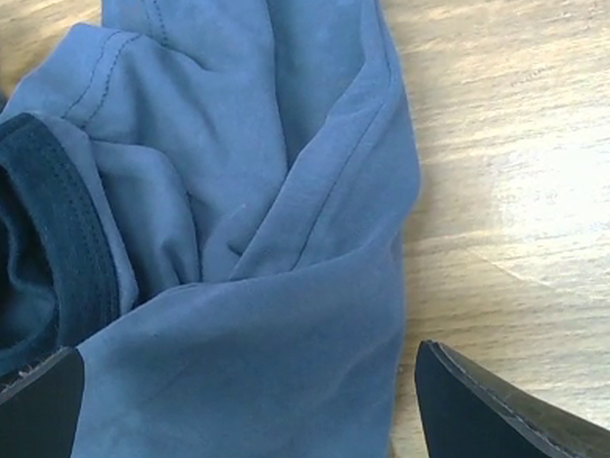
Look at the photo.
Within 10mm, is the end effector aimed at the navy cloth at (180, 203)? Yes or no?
no

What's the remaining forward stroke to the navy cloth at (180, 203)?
about 60mm

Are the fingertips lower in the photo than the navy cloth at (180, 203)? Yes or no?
yes

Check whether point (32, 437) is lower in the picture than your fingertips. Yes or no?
yes

